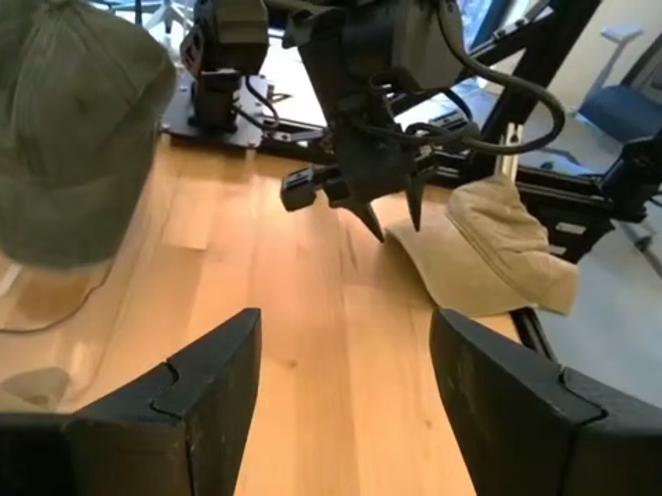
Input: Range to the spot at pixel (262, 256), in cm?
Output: 45.9 cm
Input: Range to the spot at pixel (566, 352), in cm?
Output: 166.1 cm
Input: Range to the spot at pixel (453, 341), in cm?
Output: 8.9 cm
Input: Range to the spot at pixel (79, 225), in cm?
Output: 36.1 cm
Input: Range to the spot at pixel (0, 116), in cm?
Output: 30.4 cm
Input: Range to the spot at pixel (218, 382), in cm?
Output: 7.3 cm
